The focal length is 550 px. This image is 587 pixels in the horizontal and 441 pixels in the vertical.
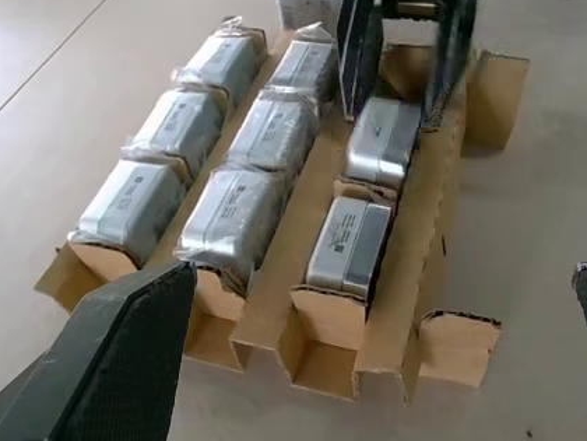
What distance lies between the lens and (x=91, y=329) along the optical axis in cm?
7.3

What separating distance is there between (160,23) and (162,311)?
34.4cm

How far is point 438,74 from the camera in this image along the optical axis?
0.225 meters

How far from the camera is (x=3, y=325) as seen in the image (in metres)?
0.240

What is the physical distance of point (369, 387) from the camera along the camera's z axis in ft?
0.673

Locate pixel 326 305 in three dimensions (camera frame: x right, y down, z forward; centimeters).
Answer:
(1.2, 2.9, 18.7)

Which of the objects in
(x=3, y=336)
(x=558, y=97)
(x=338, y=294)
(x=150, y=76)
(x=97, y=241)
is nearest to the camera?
(x=338, y=294)

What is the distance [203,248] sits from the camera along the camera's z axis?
0.197 metres

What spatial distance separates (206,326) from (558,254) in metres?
0.150

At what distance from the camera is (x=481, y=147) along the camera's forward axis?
0.275 metres

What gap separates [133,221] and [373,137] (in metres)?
0.097

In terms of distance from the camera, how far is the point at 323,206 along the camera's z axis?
218 millimetres

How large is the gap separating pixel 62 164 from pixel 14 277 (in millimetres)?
74

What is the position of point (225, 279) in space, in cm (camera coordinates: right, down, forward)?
(-2.3, 2.1, 19.2)

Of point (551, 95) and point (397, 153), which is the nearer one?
point (397, 153)

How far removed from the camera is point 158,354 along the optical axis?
0.275ft

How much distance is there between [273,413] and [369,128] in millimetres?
117

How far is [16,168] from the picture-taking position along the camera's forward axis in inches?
12.13

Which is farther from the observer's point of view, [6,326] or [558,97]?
[558,97]

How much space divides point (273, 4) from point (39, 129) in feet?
0.567

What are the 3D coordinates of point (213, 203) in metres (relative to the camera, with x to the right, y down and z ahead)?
(-0.029, -0.006, 0.207)

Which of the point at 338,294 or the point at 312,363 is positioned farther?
the point at 312,363

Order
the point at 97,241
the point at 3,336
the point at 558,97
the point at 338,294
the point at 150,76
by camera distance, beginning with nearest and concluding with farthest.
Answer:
the point at 338,294 → the point at 97,241 → the point at 3,336 → the point at 558,97 → the point at 150,76
